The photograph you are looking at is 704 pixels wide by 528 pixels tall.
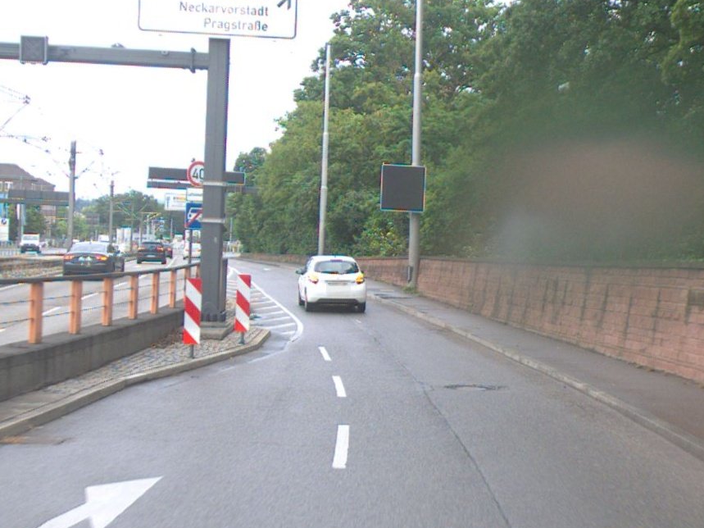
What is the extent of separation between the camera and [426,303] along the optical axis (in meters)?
39.6

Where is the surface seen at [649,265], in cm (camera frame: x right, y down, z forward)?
(519, 2, 2278)

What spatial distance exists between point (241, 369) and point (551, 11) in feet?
86.8

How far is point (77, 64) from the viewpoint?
2622 cm

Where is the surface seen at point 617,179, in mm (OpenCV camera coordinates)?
(5261, -1589, 25930)

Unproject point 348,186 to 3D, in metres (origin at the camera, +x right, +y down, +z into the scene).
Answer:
(-0.18, -4.48, 80.23)

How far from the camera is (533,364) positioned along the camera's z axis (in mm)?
22568

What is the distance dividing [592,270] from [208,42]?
8516mm

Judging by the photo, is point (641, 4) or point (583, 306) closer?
point (583, 306)

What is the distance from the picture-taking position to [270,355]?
80.3 feet

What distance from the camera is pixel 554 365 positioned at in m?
22.1

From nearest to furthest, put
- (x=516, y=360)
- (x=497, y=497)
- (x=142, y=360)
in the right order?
1. (x=497, y=497)
2. (x=142, y=360)
3. (x=516, y=360)

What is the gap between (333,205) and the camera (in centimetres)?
7518

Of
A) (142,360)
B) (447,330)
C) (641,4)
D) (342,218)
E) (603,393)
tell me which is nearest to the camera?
(603,393)

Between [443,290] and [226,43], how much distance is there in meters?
16.0

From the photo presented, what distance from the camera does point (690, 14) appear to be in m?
24.9

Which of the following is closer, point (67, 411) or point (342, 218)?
point (67, 411)

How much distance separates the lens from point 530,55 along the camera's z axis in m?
44.4

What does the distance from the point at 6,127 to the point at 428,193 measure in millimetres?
27698

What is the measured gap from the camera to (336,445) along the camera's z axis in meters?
13.4

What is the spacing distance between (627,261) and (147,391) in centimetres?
1115

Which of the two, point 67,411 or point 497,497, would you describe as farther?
point 67,411

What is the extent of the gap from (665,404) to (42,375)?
7.66 meters
